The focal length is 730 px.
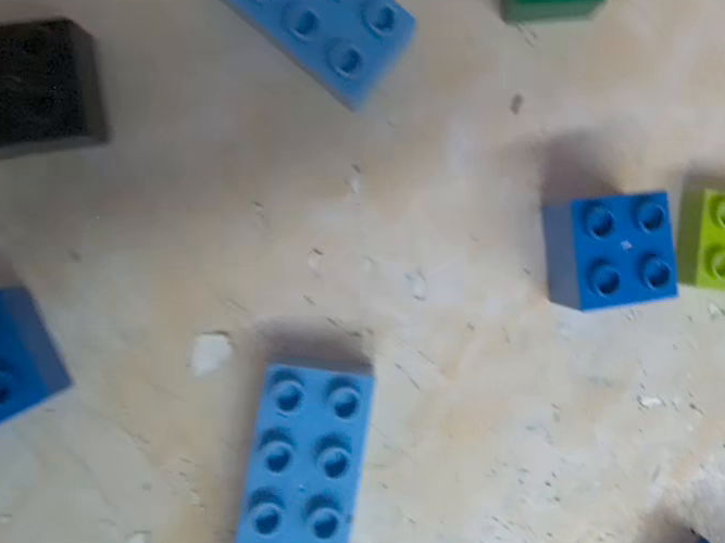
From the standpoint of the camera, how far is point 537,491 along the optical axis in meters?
0.245

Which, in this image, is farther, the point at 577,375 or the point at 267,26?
the point at 577,375

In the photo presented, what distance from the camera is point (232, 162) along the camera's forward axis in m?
0.242

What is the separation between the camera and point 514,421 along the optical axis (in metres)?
0.245

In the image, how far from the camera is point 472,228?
9.56 inches

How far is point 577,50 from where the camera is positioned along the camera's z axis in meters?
0.241

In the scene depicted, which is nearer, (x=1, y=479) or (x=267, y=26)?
(x=267, y=26)

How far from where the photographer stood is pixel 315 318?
243mm

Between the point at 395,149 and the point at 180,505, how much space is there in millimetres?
120

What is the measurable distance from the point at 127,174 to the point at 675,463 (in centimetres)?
20.1

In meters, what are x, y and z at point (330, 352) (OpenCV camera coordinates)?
(-0.007, 0.023, 0.244)

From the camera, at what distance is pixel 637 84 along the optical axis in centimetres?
24.2

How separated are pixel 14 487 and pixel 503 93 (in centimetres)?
18.2

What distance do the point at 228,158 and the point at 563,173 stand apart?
109 mm

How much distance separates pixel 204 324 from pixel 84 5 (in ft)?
0.317

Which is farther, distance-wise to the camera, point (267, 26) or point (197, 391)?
point (197, 391)

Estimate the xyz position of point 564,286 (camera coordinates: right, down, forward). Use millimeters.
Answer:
(65, 4, 224)

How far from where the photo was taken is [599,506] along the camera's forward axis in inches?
9.66

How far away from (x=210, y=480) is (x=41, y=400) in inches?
2.02

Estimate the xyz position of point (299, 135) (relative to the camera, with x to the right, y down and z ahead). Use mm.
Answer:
(-18, -41, 242)

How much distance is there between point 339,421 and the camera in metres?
0.221
